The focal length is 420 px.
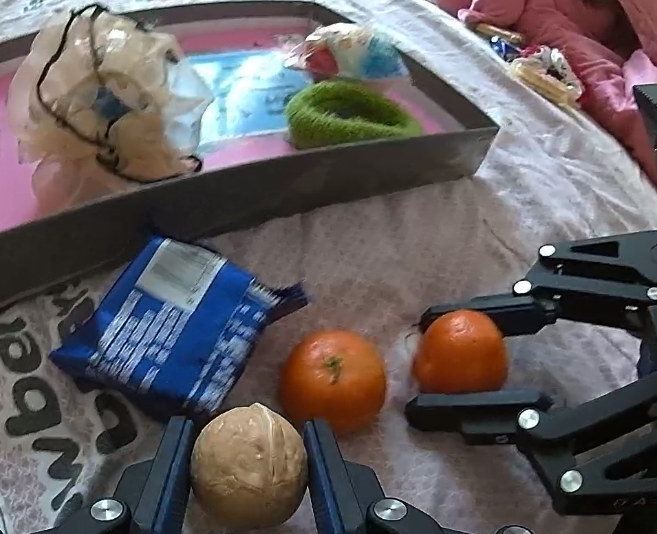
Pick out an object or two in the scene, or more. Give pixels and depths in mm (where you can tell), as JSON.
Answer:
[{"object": "blue snack packet", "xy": [178, 343], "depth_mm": 123}, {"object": "walnut", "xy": [248, 467], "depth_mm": 93}, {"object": "crumpled bag", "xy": [102, 102], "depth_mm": 163}, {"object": "shallow grey box", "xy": [206, 206], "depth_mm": 162}, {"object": "green ring", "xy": [347, 113]}, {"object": "loose mandarin", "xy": [334, 381], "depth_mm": 135}]

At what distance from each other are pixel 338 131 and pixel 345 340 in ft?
0.364

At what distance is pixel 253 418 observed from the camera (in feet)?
0.336

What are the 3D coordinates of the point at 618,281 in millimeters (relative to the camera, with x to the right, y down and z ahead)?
(136, 2, 164)

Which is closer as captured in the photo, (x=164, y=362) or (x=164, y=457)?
(x=164, y=457)

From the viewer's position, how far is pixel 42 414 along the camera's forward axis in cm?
11.2

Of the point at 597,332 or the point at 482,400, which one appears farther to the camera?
the point at 597,332

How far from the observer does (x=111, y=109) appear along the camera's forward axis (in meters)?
0.165

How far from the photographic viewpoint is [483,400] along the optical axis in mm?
141

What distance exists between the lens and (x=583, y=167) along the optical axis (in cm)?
35.7

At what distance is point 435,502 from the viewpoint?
134 millimetres

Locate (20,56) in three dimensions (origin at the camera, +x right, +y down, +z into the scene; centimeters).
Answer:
(-21.8, -17.0, 23.0)

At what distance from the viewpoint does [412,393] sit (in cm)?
16.3

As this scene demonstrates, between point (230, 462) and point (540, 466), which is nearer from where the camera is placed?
point (230, 462)

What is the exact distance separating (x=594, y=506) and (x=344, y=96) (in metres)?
0.239

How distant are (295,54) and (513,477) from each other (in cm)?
27.6

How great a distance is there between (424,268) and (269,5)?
283 millimetres

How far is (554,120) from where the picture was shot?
38.8 centimetres
